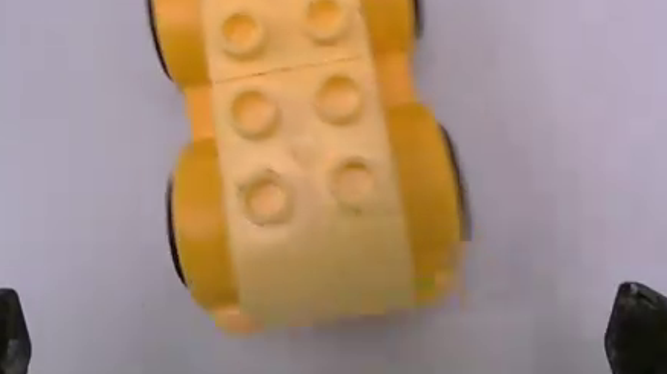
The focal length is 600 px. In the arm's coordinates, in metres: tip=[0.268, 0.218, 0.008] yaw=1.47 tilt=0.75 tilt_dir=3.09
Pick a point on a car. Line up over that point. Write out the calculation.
Car: pixel (299, 112)
Where the gripper would land: (324, 315)
Error right in the picture: about -0.004 m
Error up in the picture: about 0.036 m
Picture right, in the arm's axes = (cos(yaw), sin(yaw)) = (cos(1.47), sin(1.47)) = (0.101, 0.995)
Picture up, in the arm's axes = (-sin(yaw), cos(yaw)) = (-0.995, 0.101)
Move = error right * picture right + error up * picture up = -0.004 * (0.101, 0.995) + 0.036 * (-0.995, 0.101) = (-0.036, 0.000) m
New position = tip + move = (0.268, 0.218) + (-0.036, 0.000) = (0.232, 0.218) m
Distance to move = sqrt((-0.036)^2 + 0.000^2) = 0.036 m
Lined up to begin with (within 0.02 m)? 0.036 >= 0.02, so no
